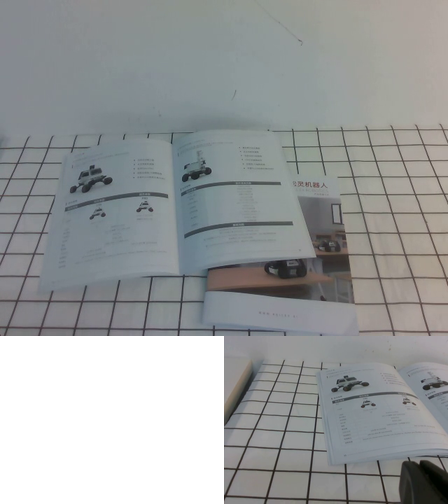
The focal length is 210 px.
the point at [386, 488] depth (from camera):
27 cm
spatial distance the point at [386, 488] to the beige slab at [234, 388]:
34 cm
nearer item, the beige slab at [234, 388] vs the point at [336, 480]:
the point at [336, 480]
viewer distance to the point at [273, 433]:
33 cm
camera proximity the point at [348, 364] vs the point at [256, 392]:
the point at [256, 392]
